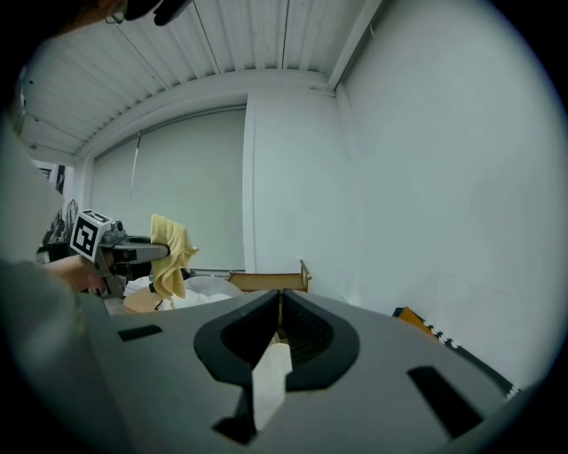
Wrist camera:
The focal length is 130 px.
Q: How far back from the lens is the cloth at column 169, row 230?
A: 8.3 inches
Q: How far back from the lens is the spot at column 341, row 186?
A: 49.3 inches
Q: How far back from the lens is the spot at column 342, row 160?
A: 49.1 inches
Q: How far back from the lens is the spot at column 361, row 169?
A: 43.3 inches
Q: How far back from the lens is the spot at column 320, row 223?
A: 49.6 inches
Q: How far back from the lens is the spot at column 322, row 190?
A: 49.1 inches
